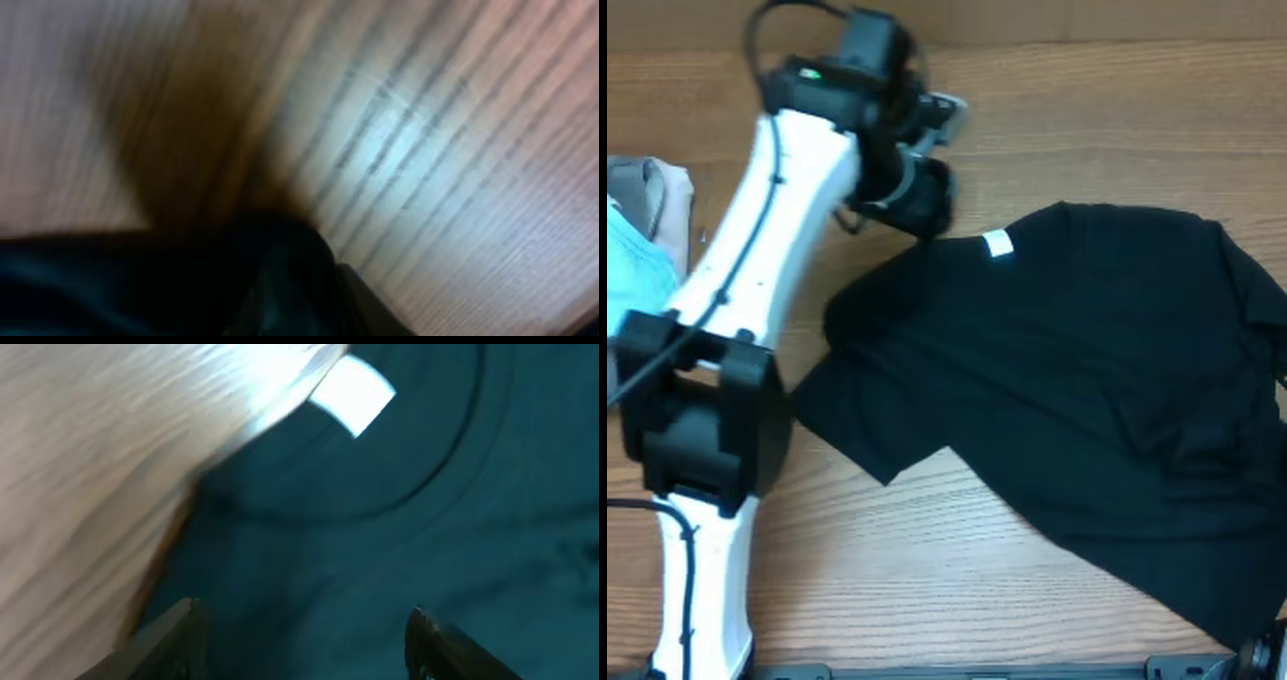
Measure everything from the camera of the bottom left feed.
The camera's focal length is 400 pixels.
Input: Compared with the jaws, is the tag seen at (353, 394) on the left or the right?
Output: right
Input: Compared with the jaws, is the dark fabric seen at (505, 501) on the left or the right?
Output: right
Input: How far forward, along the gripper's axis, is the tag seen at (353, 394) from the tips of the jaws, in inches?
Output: roughly 5.5 in
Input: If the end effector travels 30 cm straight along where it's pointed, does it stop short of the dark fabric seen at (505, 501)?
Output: no
